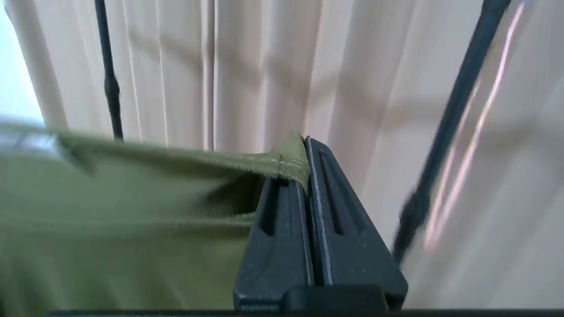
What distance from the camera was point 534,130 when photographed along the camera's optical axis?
531mm

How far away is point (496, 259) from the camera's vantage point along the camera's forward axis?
2.157 feet

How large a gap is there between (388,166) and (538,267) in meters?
0.39

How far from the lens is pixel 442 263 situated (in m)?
0.72

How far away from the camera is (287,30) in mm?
637

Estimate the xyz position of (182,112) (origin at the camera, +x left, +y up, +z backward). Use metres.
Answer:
(0.288, 0.136, -0.861)

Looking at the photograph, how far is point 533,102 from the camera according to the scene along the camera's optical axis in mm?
515

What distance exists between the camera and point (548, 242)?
597 millimetres

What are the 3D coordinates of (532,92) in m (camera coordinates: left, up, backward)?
(-0.454, 0.116, -0.509)

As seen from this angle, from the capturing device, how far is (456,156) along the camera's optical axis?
601 mm

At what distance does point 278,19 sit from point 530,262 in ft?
2.55

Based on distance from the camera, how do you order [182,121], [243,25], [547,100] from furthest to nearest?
1. [182,121]
2. [243,25]
3. [547,100]

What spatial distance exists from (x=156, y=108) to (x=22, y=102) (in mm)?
811

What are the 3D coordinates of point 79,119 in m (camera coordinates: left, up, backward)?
(0.798, 0.154, -1.145)

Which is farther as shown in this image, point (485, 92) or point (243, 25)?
point (243, 25)

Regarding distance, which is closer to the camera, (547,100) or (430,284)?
(547,100)

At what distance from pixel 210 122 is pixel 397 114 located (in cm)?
52.3

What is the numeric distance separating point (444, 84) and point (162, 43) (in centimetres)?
68.9

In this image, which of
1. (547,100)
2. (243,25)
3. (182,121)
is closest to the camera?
(547,100)

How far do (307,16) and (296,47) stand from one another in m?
0.07

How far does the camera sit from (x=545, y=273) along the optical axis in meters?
0.63

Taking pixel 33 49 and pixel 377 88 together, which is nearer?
pixel 377 88

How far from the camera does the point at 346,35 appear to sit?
1.964 feet
